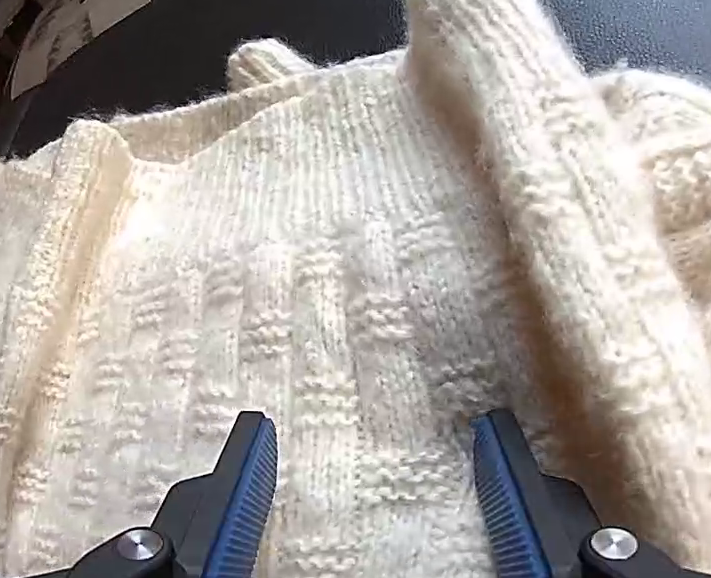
How far into the scene is the spot at (x=431, y=156), counting from the camera?
(1) 22.5 centimetres
(2) 10.4 centimetres
(3) 15.3 centimetres
(4) 7.1 centimetres
3
From this vantage point, how far off is the spot at (x=347, y=407)?
(1) 6.5 centimetres
(2) 13.1 centimetres
(3) 1.6 centimetres
(4) 3.2 centimetres
2
what depth is the spot at (x=511, y=182) at
(1) 23.6 centimetres
(2) 49.1 centimetres
(3) 102.3 centimetres
(4) 11.3 centimetres
4
Between the spot at (x=431, y=156) and the spot at (x=330, y=438), what's the distance?
(1) 49.4 centimetres
(2) 26.3 centimetres
(3) 7.4 centimetres
(4) 14.0 centimetres
3
If I'm looking through this camera, how far away is the spot at (x=697, y=171)?
(1) 27.4 centimetres
(2) 40.9 centimetres
(3) 18.4 centimetres
(4) 12.3 centimetres
4
Is the spot at (x=511, y=273) in front of the spot at (x=336, y=23), as seen from the camera?
(1) No
(2) Yes
2
what is distance of the spot at (x=330, y=438) to the camera
(1) 36.3 centimetres
(2) 12.8 centimetres
(3) 21.5 centimetres
2
